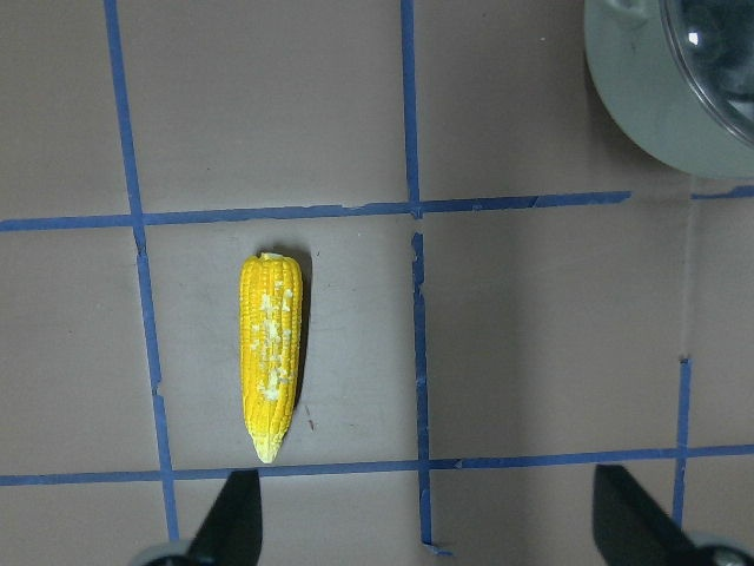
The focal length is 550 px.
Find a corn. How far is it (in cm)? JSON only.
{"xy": [271, 276], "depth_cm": 43.7}
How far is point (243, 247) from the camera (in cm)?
47.7
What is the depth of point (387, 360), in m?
0.495
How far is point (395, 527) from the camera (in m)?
0.524
